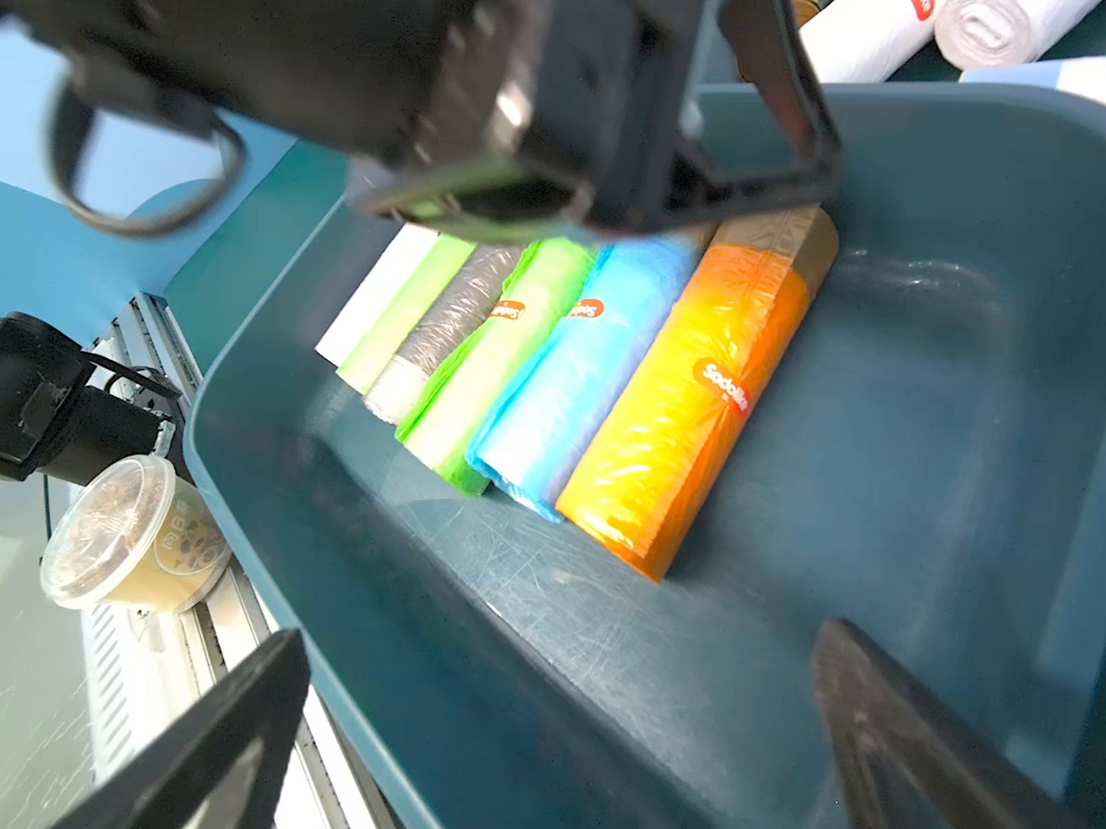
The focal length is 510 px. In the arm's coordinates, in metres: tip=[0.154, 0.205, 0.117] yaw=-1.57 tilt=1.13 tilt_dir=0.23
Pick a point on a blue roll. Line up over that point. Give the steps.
Blue roll: pixel (546, 417)
Where the gripper would land: (694, 715)
Gap right in the image ≈ -0.032 m
Gap up in the image ≈ 0.092 m
Image right, in the arm's axes = (cos(yaw), sin(yaw)) = (cos(-1.57), sin(-1.57)) = (0.001, -1.000)
Image up, in the arm's axes = (-sin(yaw), cos(yaw)) = (1.000, 0.001)
Move = gap right × image right + gap up × image up = -0.032 × (0.001, -1.000) + 0.092 × (1.000, 0.001) = (0.092, 0.032) m
Goal = tip + move = (0.154, 0.205) + (0.092, 0.032) = (0.246, 0.237) m
Distance to move = √(0.092² + 0.032²) = 0.097 m
Lined up before moving (within 0.02 m)? 0.097 ≥ 0.02, so no
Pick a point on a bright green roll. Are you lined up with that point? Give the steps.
Bright green roll: pixel (541, 289)
Where the gripper would land: (694, 715)
Gap right in the image ≈ -0.034 m
Gap up in the image ≈ 0.157 m
Image right, in the arm's axes = (cos(yaw), sin(yaw)) = (cos(-1.57), sin(-1.57)) = (0.001, -1.000)
Image up, in the arm's axes = (-sin(yaw), cos(yaw)) = (1.000, 0.001)
Move = gap right × image right + gap up × image up = -0.034 × (0.001, -1.000) + 0.157 × (1.000, 0.001) = (0.157, 0.034) m
Goal = tip + move = (0.154, 0.205) + (0.157, 0.034) = (0.311, 0.239) m
Distance to move = √(0.157² + 0.034²) = 0.161 m
Lined up (within 0.02 m)? 0.161 ≥ 0.02, so no
